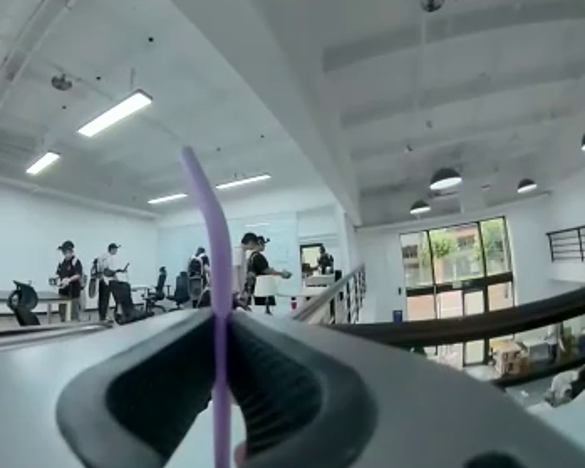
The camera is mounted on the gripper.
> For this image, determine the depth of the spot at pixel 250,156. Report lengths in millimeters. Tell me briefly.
From the lens, the spot at pixel 250,156 is about 5549 mm away.
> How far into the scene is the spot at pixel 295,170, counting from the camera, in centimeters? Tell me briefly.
Looking through the camera, the spot at pixel 295,170 is about 613.0 cm away.
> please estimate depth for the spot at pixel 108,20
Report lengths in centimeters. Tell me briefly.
The z-distance from the camera to the spot at pixel 108,20 is 158.0 cm.
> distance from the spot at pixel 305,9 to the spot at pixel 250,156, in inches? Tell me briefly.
distance from the spot at pixel 305,9 to the spot at pixel 250,156 is roughly 143.9 in
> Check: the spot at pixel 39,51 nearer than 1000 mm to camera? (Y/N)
N.
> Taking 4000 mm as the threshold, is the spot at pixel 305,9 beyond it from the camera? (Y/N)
N.
